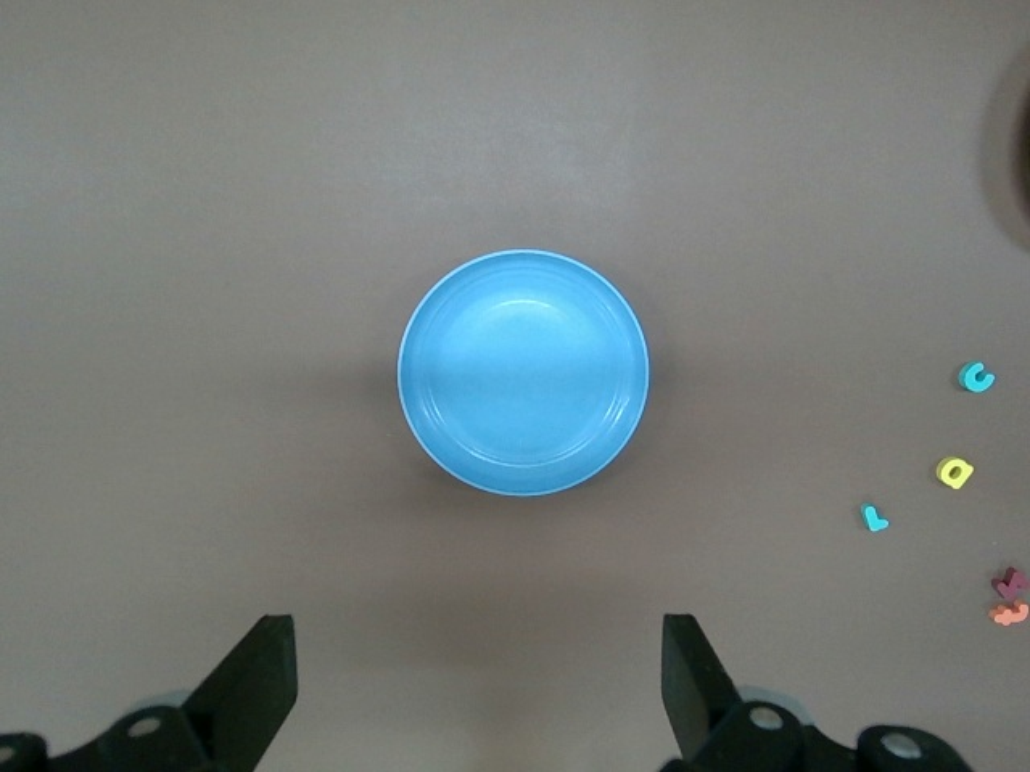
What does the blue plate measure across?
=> roughly 19.7 centimetres
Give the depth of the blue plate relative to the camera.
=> roughly 50.8 centimetres
